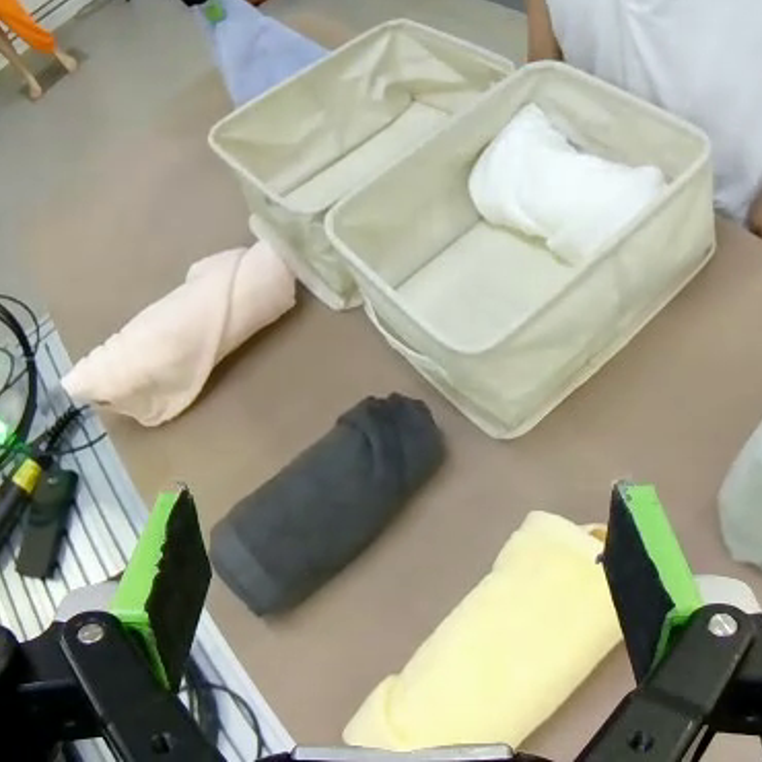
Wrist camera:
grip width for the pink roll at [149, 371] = 3.3 inches
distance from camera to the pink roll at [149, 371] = 26.4 inches
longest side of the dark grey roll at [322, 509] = 8.1 inches
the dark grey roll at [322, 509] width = 3.5 inches
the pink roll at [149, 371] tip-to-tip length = 8.7 inches
